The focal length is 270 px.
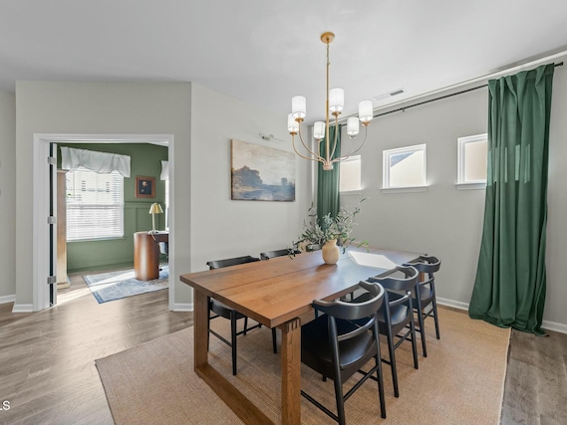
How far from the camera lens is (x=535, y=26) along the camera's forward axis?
2101 mm

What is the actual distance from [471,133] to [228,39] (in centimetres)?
286

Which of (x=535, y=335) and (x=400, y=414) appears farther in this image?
(x=535, y=335)

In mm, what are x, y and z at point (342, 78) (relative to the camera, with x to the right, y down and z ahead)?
(676, -1525, 3006)

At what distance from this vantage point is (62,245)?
14.1 ft

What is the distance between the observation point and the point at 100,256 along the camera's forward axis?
18.0ft

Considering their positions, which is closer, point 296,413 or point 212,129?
point 296,413

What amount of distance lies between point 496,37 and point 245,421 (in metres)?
3.53

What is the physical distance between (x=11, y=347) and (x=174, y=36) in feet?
10.1

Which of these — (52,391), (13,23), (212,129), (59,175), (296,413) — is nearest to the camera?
(296,413)

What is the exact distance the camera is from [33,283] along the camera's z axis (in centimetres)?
330

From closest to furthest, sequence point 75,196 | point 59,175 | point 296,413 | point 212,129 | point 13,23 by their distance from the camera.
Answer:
point 296,413, point 13,23, point 212,129, point 59,175, point 75,196

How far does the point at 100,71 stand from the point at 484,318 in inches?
196

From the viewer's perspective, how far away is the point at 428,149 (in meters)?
3.41

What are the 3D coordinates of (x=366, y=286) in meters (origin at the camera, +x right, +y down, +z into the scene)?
(0.54, 0.48, 1.71)

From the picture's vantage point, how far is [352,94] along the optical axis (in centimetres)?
339

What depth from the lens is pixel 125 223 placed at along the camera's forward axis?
19.1 feet

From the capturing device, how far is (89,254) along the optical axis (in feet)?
17.6

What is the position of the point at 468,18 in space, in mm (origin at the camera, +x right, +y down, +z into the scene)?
(1462, -1527, 2034)

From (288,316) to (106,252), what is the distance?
18.2 feet

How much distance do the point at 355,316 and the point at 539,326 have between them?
8.35 ft

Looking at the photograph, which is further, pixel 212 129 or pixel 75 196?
pixel 75 196

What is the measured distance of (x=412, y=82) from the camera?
3.07m
